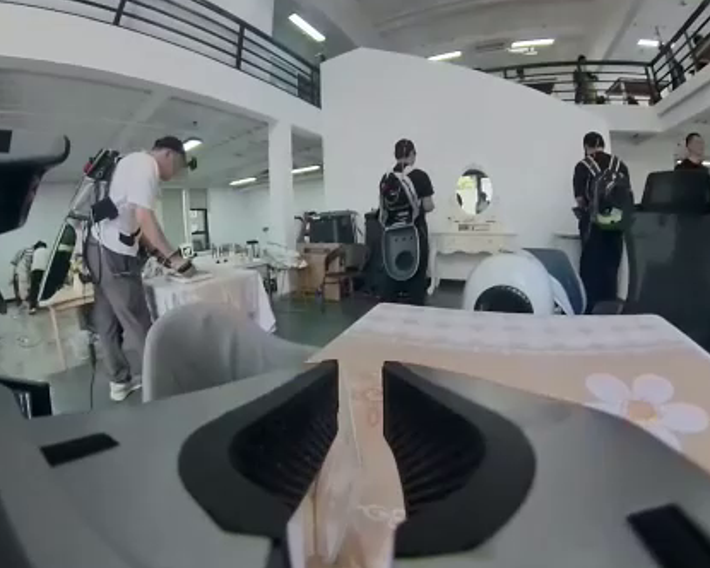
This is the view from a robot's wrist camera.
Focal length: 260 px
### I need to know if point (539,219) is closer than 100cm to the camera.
No

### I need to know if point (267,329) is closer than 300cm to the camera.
Yes

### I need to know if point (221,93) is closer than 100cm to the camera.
No

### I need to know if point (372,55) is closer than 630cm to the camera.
Yes

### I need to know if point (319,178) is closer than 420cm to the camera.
No

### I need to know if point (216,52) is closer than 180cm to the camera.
No

